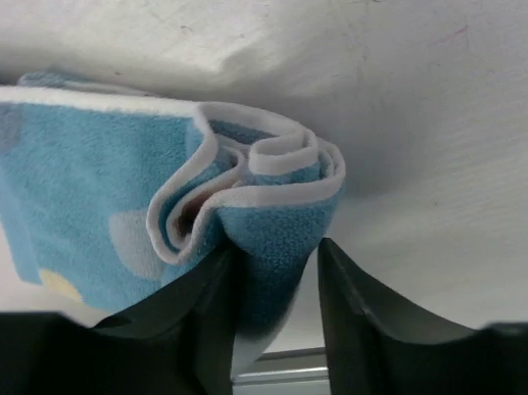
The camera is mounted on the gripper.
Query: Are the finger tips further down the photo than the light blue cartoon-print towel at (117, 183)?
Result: yes
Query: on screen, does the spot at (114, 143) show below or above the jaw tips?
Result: above
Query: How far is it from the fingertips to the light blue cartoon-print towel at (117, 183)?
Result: 6.6cm
